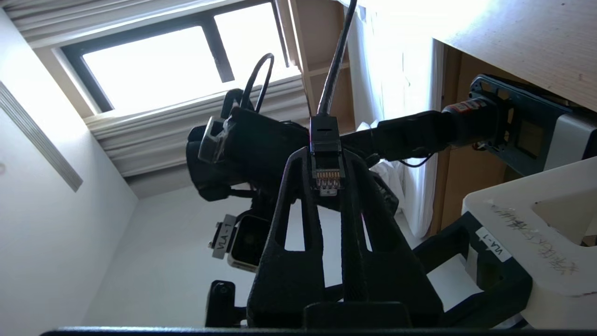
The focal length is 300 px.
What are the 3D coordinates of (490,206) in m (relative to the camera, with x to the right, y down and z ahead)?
(0.207, 0.039, 0.324)

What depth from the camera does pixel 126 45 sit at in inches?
89.15

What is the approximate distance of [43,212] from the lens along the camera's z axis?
72.95 inches

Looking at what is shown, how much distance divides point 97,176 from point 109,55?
95.2cm

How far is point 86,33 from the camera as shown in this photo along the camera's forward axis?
2.037 meters

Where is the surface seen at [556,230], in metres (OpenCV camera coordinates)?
(0.244, 0.058, 0.283)

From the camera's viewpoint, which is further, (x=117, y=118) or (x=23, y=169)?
(x=117, y=118)

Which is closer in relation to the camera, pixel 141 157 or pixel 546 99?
pixel 546 99

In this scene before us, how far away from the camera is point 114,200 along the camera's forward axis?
254.0cm

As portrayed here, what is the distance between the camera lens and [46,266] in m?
1.785

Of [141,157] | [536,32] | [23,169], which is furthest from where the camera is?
[141,157]

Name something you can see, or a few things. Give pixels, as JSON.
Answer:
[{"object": "ethernet cable", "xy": [326, 139]}]

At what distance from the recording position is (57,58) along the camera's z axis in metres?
2.222

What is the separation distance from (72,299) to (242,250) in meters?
2.284

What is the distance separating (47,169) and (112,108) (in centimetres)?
76.9

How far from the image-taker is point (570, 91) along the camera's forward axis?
1.168 feet

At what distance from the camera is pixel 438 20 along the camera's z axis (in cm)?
60.3

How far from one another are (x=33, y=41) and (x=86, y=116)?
0.623 metres
